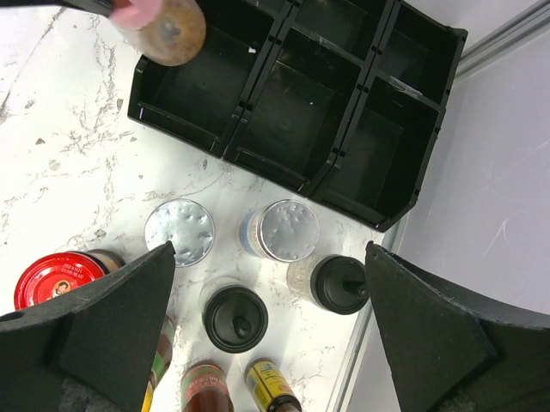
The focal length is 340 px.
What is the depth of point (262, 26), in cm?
41.5
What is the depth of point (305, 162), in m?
0.47
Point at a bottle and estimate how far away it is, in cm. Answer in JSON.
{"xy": [204, 392], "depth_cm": 32.7}
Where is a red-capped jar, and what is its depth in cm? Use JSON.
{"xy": [56, 274], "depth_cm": 26.2}
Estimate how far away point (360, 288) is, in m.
0.32
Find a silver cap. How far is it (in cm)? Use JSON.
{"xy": [180, 221], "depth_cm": 27.7}
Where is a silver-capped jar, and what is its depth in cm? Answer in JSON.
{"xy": [281, 232], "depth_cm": 29.8}
